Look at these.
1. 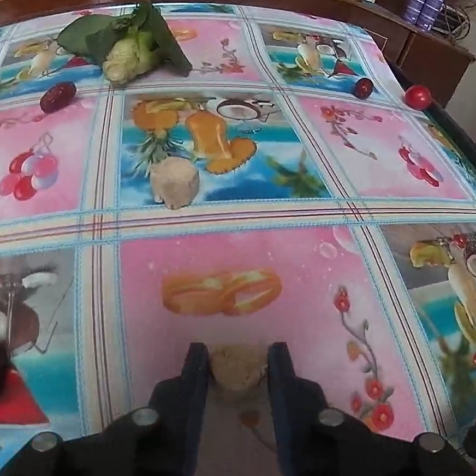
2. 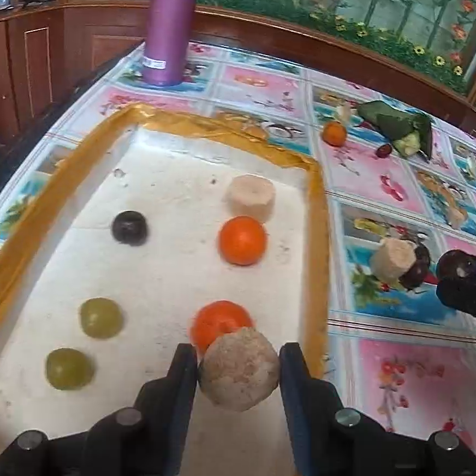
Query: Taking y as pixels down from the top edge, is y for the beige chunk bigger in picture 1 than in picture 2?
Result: No.
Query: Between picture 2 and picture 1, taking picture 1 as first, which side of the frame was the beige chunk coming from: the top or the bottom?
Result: The top.
